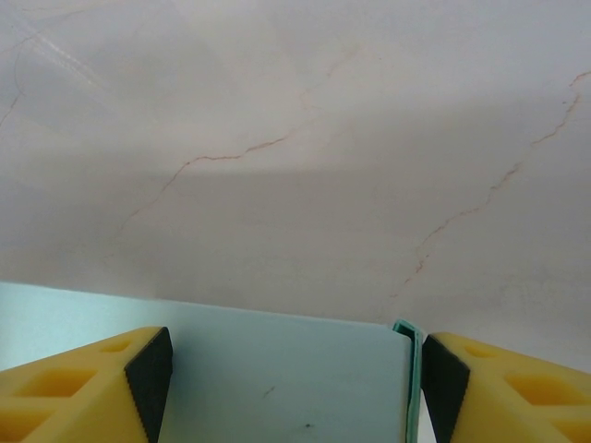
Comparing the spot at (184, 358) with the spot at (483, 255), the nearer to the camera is the spot at (184, 358).
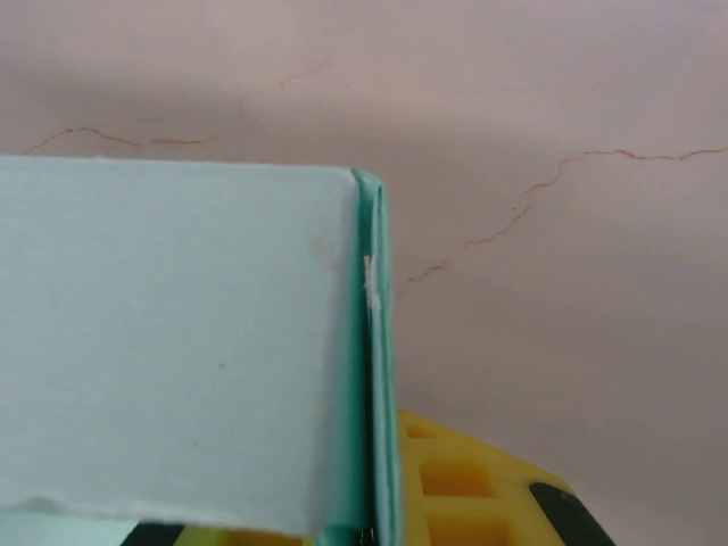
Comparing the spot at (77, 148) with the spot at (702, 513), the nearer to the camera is the spot at (702, 513).
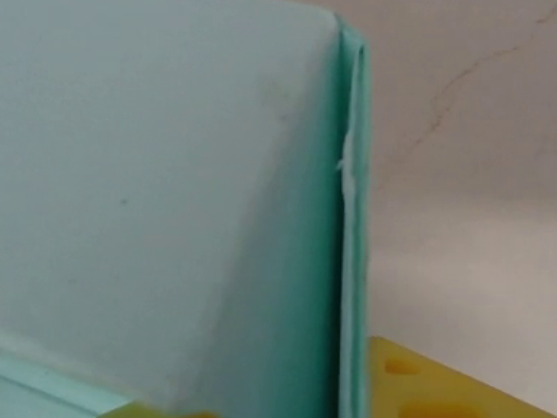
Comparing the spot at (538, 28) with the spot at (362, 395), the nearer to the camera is the spot at (362, 395).
